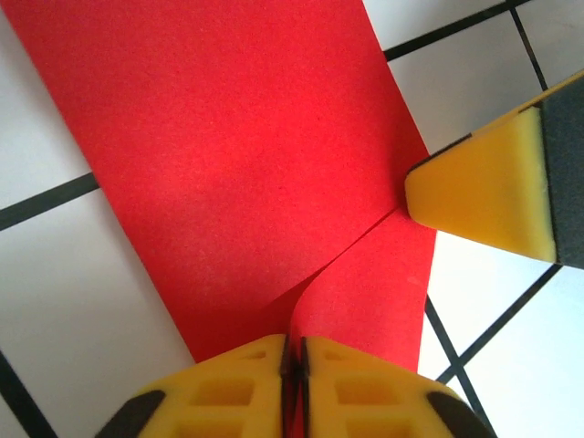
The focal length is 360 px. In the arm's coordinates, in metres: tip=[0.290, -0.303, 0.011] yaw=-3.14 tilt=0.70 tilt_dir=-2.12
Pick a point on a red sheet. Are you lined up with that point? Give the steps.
Red sheet: pixel (244, 131)
Spot straight below the gripper: (295, 352)
Error right in the picture ≈ -0.014 m
Error up in the picture ≈ 0.058 m
Picture right, in the arm's axes = (cos(yaw), sin(yaw)) = (cos(-3.14), sin(-3.14)) = (-1.000, -0.002)
Picture up, in the arm's axes = (-sin(yaw), cos(yaw)) = (0.002, -1.000)
Move = error right × picture right + error up × picture up = -0.014 × (-1.000, -0.002) + 0.058 × (0.002, -1.000) = (0.014, -0.058) m
Goal = tip + move = (0.290, -0.303) + (0.014, -0.058) = (0.304, -0.361) m
Length of the move = √(0.014² + (-0.058)²) = 0.060 m
Lined up (within 0.02 m)? 0.060 ≥ 0.02, so no
